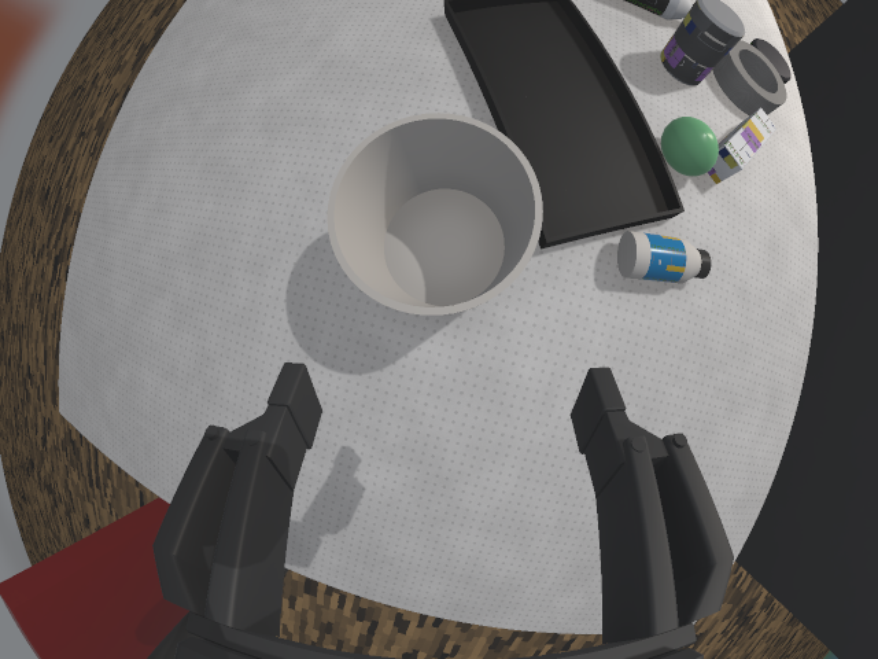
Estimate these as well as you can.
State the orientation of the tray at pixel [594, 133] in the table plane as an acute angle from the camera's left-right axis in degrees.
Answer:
74 degrees
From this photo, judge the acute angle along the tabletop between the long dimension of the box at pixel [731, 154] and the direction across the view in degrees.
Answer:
39 degrees
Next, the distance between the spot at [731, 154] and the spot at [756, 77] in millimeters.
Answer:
249 millimeters
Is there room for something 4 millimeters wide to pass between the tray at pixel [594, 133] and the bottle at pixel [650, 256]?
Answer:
yes
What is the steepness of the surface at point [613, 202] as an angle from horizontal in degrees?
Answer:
0 degrees
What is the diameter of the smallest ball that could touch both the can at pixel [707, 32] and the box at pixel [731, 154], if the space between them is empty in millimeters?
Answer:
75 millimeters
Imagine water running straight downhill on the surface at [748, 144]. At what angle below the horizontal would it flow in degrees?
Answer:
0 degrees
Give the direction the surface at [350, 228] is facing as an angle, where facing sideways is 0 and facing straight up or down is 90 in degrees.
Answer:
3 degrees
